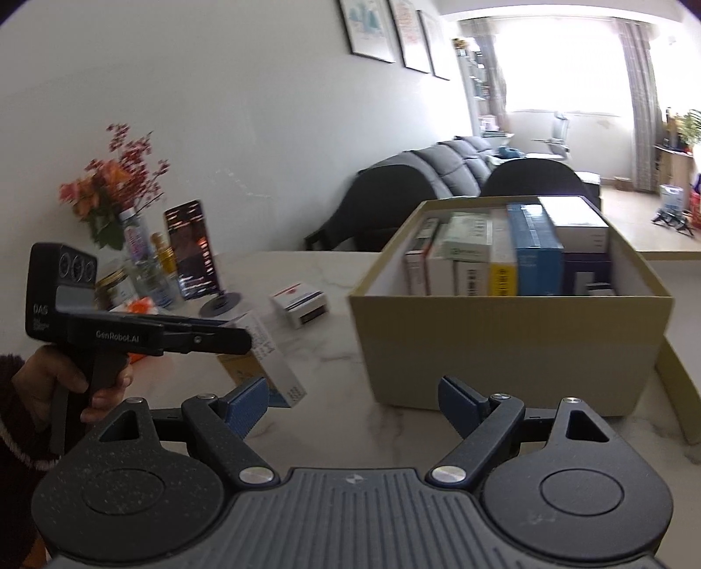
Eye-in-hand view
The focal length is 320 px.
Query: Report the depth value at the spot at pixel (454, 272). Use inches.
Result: I'd say 14.2 inches.
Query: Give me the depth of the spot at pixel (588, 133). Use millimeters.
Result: About 3043 millimeters from the camera.
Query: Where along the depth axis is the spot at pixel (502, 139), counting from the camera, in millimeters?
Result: Its depth is about 3174 millimeters.
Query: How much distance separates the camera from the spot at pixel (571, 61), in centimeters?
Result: Maybe 261.6 centimeters.
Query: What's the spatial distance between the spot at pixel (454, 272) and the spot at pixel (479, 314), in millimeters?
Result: ~153 millimeters
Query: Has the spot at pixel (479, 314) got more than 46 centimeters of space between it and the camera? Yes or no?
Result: no
